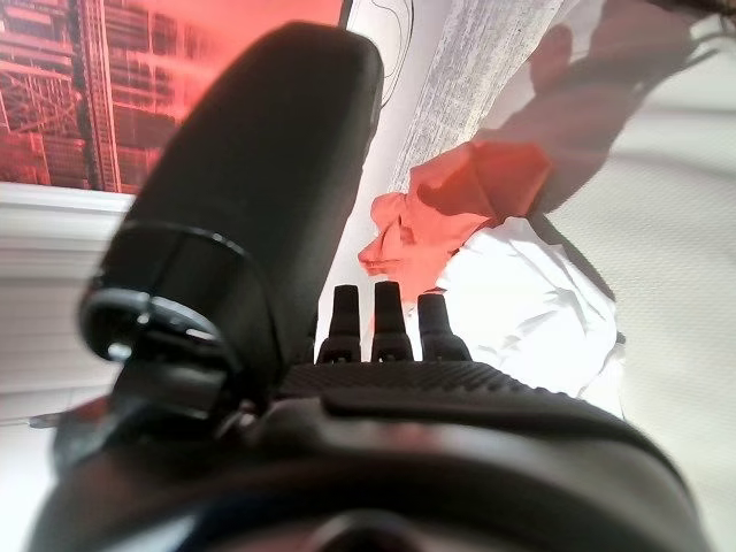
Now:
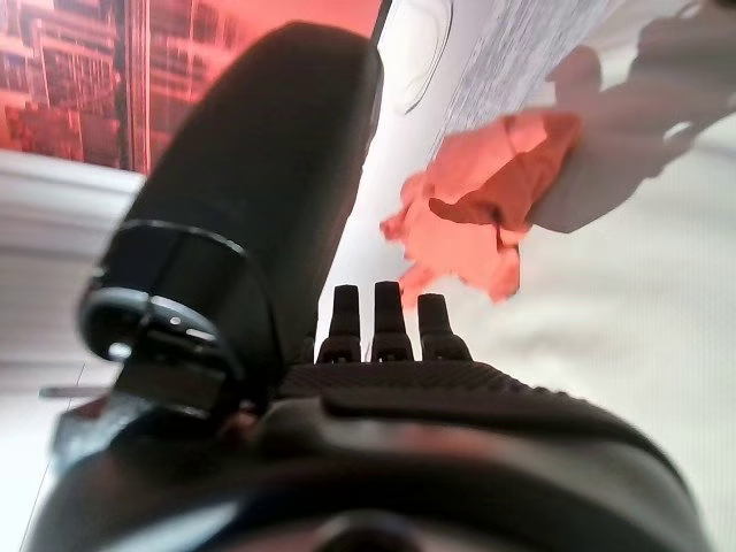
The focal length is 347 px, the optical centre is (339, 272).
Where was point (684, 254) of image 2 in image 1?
[643, 269]
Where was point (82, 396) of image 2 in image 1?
hidden
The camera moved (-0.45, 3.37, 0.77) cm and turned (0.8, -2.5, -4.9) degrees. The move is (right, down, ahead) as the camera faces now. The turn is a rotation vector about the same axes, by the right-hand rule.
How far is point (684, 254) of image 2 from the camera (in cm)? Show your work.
Match in image 1: (643, 269)
Lens distortion: small
Corrected for the turn = (643, 269) rotated by (-0.8, 2.5, 4.9) degrees = (670, 302)
Disparity in y = 302 − 254 = 48 px
Pixels from centre = 302 − 272 = 30 px
Depth = (focal length × move down − pixels from centre × move ahead) / disparity = (347 × 3.37 − 30 × 0.77) / 48 = (1169.39 − 23.1) / 48 = 1146.29 / 48 = 23.9 cm
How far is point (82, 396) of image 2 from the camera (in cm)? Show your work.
Match in image 1: hidden, so can't triangulate
Depth ≈ 149.0 cm
